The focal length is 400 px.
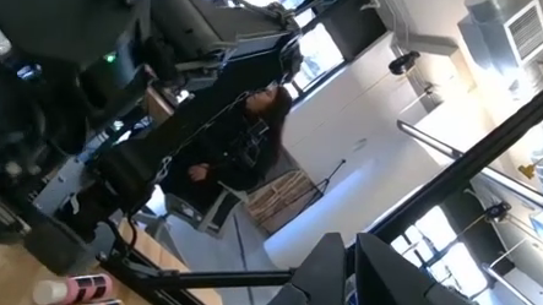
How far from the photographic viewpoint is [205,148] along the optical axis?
194.3cm

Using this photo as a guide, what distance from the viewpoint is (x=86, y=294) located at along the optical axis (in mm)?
500

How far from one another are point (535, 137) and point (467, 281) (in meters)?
2.59

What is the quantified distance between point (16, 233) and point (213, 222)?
1965 millimetres

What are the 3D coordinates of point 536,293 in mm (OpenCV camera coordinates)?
(3424, 1816, 4654)

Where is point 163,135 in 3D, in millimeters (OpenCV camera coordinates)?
(-148, -23, 576)

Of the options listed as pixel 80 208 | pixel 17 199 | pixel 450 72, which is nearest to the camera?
pixel 17 199

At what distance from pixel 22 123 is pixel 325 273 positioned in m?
0.23

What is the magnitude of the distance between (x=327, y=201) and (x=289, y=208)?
524mm

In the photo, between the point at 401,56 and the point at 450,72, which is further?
the point at 401,56

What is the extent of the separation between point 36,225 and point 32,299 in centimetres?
26.7

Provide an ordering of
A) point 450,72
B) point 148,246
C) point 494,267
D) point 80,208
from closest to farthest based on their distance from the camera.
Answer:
point 80,208 → point 148,246 → point 450,72 → point 494,267

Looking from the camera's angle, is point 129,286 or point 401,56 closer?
point 129,286

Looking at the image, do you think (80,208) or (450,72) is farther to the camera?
(450,72)

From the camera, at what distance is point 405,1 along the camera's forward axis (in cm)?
446.4

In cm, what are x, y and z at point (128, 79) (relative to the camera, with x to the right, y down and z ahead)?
(-9.2, -4.7, 27.3)

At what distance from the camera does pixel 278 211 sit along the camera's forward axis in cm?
527.4

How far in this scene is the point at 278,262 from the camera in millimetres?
4995

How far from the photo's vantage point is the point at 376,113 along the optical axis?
513.0 centimetres

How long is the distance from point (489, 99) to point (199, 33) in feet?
14.05

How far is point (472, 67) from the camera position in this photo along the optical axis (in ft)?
12.98

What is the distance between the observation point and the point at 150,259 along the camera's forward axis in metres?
0.74

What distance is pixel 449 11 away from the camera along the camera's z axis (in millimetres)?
3859
